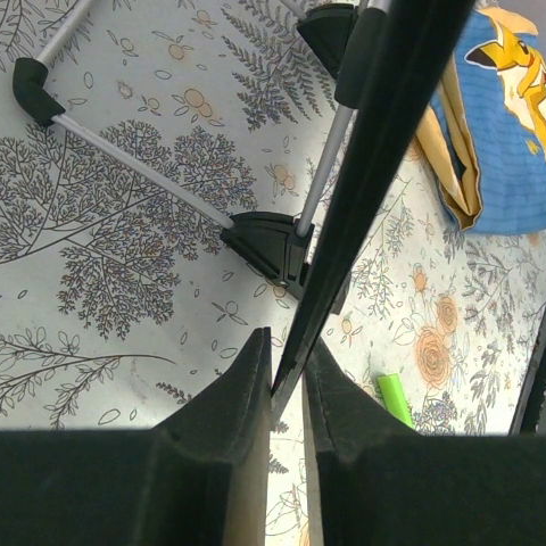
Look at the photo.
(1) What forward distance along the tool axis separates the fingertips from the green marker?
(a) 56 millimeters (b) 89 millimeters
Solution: a
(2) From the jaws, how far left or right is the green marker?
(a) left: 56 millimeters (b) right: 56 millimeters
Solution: b
